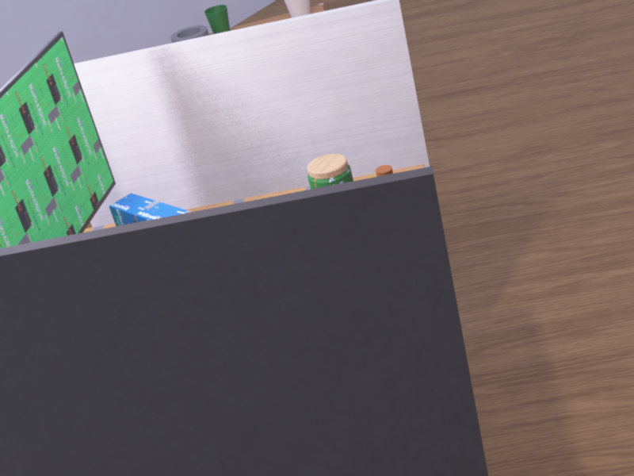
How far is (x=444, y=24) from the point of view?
16.208 ft

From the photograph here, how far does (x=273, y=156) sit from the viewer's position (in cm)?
246.7

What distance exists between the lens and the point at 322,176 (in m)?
2.013

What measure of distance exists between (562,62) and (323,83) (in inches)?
85.21

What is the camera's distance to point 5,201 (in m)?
1.798

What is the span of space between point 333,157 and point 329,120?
0.382m

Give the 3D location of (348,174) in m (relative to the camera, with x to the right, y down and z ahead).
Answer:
(0.060, -0.120, 2.029)

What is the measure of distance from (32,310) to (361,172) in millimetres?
1268

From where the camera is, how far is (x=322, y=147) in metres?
2.454

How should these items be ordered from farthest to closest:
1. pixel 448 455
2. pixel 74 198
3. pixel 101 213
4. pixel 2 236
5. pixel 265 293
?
pixel 101 213 > pixel 74 198 > pixel 2 236 > pixel 448 455 > pixel 265 293

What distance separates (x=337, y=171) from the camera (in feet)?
6.599

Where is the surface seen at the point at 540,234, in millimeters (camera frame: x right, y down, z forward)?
(672, -11, 3201)

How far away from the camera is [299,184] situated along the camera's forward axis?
2.502 metres

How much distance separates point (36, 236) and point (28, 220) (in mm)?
39

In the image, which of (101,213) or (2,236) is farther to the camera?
(101,213)

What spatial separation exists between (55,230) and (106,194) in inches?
9.40

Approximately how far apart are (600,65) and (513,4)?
0.931m

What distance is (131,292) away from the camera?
4.312 ft

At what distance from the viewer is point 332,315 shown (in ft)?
4.360

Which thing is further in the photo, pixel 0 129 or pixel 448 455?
pixel 0 129

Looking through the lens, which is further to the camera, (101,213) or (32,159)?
(101,213)

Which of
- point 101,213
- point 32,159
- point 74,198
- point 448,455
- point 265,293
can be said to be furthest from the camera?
point 101,213

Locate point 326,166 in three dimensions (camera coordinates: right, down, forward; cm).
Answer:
(1.9, -13.7, 202.8)
